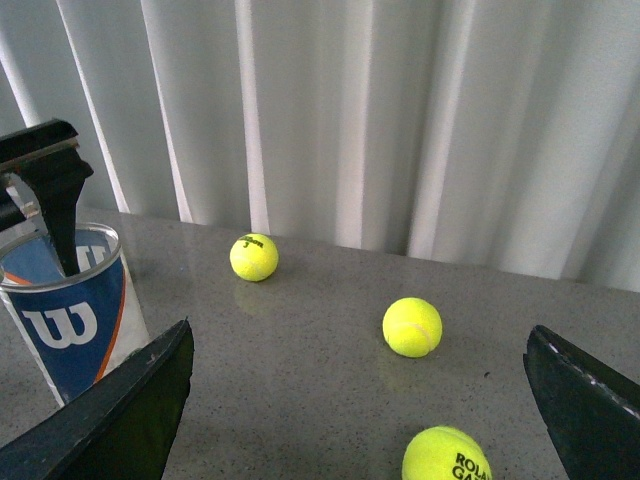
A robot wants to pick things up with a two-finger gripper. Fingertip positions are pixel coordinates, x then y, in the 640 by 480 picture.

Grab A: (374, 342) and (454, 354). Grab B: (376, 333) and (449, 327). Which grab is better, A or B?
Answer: B

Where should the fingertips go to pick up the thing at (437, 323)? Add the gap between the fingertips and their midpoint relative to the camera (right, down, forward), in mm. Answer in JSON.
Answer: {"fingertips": [[374, 326], [450, 333]], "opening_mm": 86, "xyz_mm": [106, 99, 462]}

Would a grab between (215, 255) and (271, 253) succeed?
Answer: No

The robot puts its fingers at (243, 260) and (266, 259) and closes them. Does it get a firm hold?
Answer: No

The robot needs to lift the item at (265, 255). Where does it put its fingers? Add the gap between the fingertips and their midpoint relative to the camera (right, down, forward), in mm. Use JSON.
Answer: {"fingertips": [[226, 261], [282, 258]], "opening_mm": 82, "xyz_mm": [-96, 22, 583]}

